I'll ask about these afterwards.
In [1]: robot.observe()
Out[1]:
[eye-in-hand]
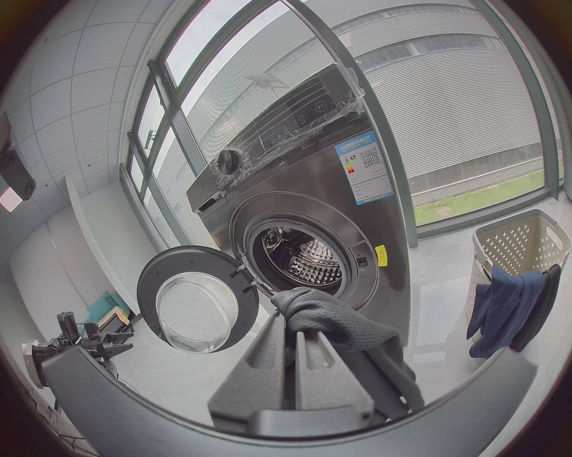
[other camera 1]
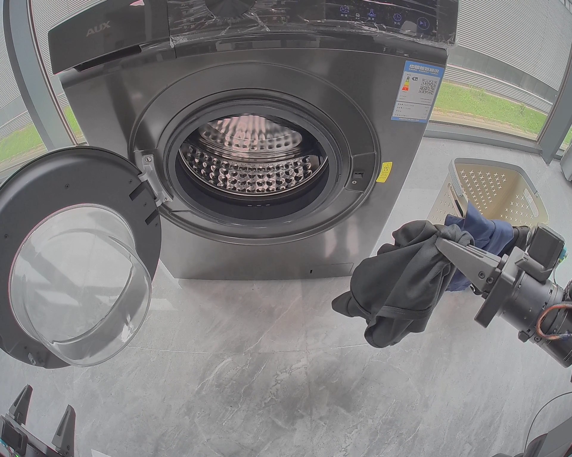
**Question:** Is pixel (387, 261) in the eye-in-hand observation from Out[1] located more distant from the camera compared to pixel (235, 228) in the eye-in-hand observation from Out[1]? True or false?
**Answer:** False

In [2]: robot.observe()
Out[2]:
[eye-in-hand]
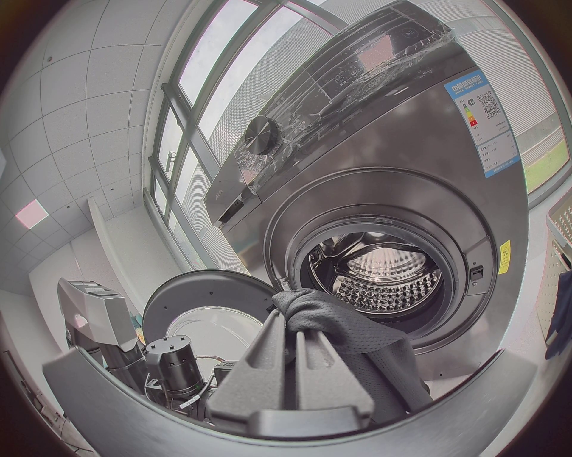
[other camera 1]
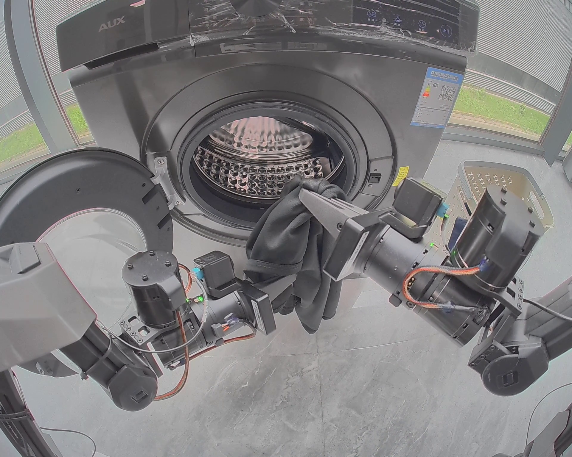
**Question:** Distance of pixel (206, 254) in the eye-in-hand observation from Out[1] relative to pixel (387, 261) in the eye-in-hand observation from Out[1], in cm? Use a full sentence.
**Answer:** Pixel (387, 261) in the eye-in-hand observation from Out[1] and pixel (206, 254) in the eye-in-hand observation from Out[1] are 51.1cm apart.

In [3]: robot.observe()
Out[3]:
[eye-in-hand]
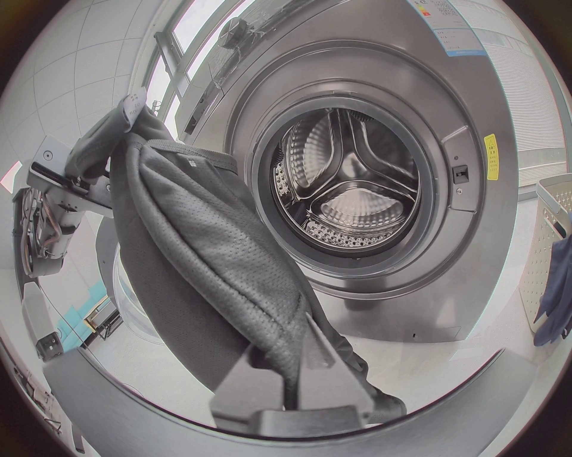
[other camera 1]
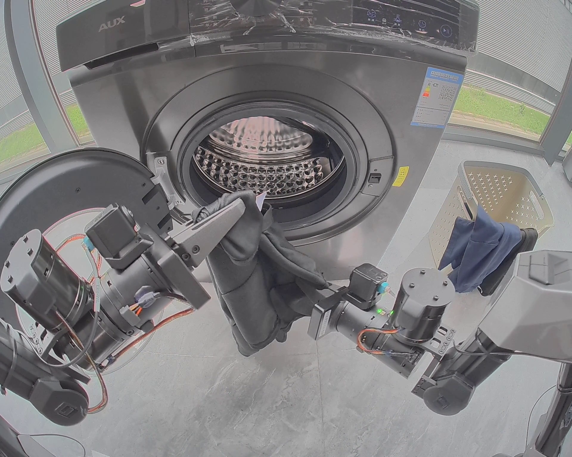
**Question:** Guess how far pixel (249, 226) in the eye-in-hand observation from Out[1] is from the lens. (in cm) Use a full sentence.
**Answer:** The distance between the lens and pixel (249, 226) in the eye-in-hand observation from Out[1] is 44.3cm.

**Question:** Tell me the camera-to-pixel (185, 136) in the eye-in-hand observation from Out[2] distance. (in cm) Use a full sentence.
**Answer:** The range from the camera to pixel (185, 136) in the eye-in-hand observation from Out[2] is 135.5cm.

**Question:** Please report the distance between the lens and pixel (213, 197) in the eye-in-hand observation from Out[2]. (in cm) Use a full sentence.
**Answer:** The estimated depth of pixel (213, 197) in the eye-in-hand observation from Out[2] from the camera is 36.6cm.

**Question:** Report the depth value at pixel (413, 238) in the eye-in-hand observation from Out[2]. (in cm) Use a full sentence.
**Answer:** Pixel (413, 238) in the eye-in-hand observation from Out[2] appears at a camera distance of 17.2cm.

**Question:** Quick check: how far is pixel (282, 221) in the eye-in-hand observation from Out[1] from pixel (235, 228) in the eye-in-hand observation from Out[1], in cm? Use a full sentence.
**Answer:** distance from pixel (282, 221) in the eye-in-hand observation from Out[1] to pixel (235, 228) in the eye-in-hand observation from Out[1] is roughly 18.9cm

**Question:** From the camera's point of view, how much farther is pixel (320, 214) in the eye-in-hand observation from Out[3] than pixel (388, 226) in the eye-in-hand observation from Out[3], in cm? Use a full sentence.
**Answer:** The additional distance from the camera to pixel (320, 214) in the eye-in-hand observation from Out[3], beyond pixel (388, 226) in the eye-in-hand observation from Out[3], is 15.7cm.

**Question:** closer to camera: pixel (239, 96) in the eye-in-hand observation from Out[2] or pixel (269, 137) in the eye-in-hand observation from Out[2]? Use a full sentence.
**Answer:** Checking pixel (239, 96) in the eye-in-hand observation from Out[2] against pixel (269, 137) in the eye-in-hand observation from Out[2], the one with less depth is pixel (269, 137) in the eye-in-hand observation from Out[2].

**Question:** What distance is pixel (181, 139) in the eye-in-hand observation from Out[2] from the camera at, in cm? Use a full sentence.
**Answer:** Along the camera's viewing axis, pixel (181, 139) in the eye-in-hand observation from Out[2] is 155.8cm out.

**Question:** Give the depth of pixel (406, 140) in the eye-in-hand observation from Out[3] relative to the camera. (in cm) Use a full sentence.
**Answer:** Seen from the camera, pixel (406, 140) in the eye-in-hand observation from Out[3] lies at a depth of 14.0cm.

